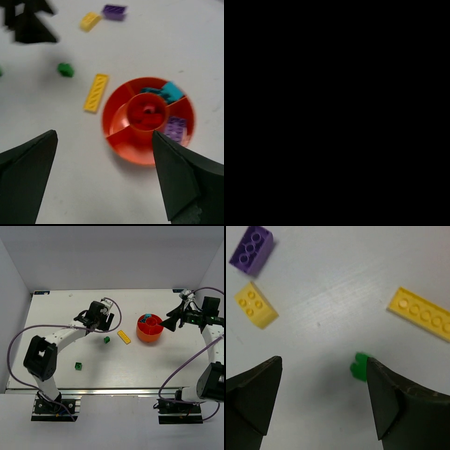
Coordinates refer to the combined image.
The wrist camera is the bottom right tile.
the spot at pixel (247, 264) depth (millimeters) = 238
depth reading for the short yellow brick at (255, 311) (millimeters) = 240
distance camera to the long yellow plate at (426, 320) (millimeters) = 237
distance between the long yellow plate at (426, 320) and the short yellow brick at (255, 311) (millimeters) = 224
